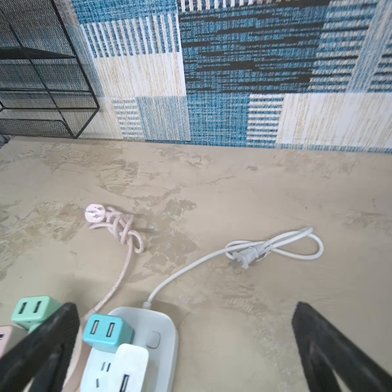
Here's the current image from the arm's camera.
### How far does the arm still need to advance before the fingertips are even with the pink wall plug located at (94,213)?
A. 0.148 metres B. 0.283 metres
B

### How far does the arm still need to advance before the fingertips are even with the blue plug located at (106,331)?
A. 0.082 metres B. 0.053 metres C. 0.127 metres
A

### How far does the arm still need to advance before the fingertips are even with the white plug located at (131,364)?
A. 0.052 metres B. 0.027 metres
A

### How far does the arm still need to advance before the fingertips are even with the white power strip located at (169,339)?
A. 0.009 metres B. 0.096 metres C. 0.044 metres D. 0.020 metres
B

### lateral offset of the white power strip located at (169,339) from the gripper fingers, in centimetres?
1.8 centimetres to the left

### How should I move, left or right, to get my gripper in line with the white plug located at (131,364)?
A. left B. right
A

